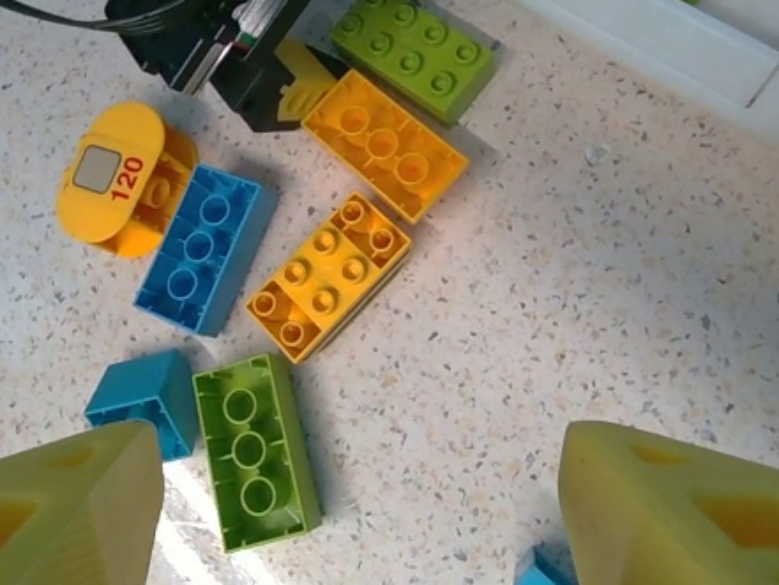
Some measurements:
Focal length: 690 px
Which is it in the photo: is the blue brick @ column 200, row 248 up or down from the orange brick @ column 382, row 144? down
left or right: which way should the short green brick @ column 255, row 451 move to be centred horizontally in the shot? right
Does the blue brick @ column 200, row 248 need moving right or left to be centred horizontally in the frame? right
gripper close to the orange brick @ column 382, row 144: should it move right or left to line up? right
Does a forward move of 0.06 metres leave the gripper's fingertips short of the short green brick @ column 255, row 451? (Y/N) Y
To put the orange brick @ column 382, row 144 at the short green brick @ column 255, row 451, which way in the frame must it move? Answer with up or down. down
